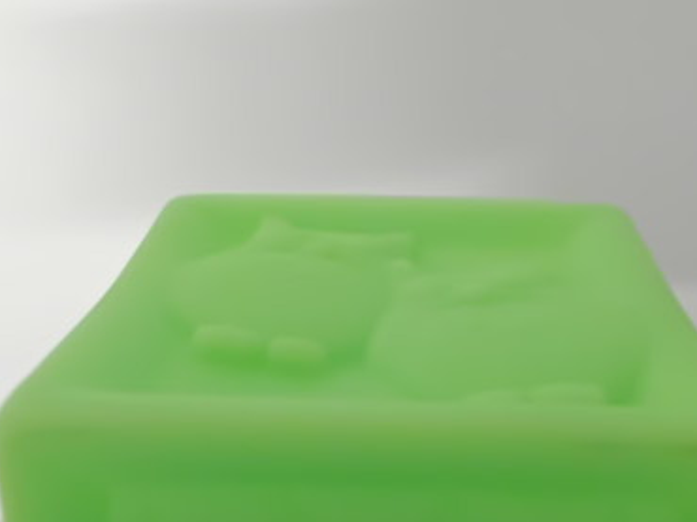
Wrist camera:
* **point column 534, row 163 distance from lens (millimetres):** 187
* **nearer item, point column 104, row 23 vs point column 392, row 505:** point column 392, row 505
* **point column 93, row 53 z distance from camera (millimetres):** 186
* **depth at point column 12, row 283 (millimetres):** 203
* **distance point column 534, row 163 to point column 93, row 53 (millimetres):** 88
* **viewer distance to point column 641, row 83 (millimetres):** 180
